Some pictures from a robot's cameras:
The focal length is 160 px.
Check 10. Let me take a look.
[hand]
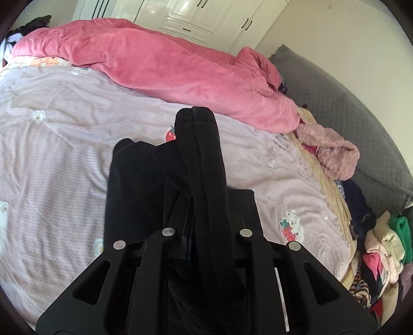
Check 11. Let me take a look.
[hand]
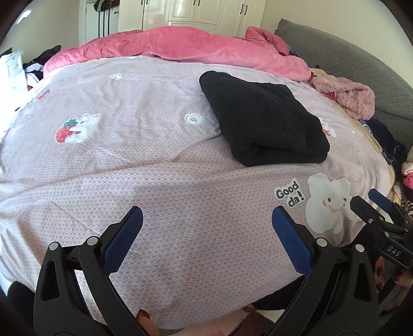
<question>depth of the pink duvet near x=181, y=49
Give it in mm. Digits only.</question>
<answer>460</answer>
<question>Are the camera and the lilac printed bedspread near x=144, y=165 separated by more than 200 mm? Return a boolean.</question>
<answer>false</answer>
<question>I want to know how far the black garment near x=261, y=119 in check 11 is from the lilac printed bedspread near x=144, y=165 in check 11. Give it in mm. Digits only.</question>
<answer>157</answer>
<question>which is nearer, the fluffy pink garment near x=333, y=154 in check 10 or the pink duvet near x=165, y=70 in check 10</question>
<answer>pink duvet</answer>
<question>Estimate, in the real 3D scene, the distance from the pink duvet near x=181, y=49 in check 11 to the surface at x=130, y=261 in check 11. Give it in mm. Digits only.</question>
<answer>611</answer>
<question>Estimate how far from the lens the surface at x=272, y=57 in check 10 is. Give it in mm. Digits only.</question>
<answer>1562</answer>
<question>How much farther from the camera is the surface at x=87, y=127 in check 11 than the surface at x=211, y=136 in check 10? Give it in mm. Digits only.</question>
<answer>107</answer>
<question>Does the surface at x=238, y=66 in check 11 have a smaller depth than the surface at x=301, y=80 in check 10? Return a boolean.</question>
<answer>true</answer>
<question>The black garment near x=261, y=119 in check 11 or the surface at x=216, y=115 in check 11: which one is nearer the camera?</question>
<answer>black garment near x=261, y=119 in check 11</answer>
